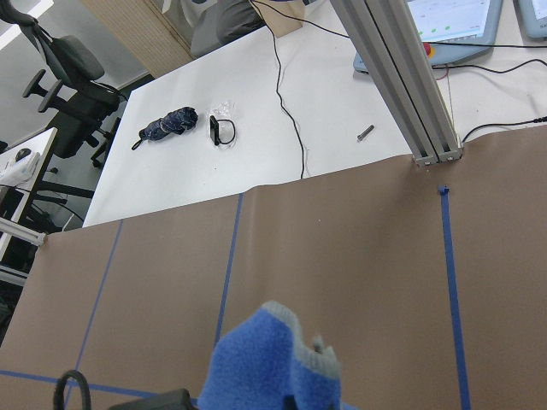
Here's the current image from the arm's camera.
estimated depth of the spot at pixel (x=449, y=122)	53.5 cm
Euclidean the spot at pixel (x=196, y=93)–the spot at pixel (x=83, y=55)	161.3 cm
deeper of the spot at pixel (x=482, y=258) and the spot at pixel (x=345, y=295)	the spot at pixel (x=345, y=295)
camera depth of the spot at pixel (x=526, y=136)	55.8 cm
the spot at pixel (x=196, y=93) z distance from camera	133.5 cm
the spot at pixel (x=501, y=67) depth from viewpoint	74.4 cm
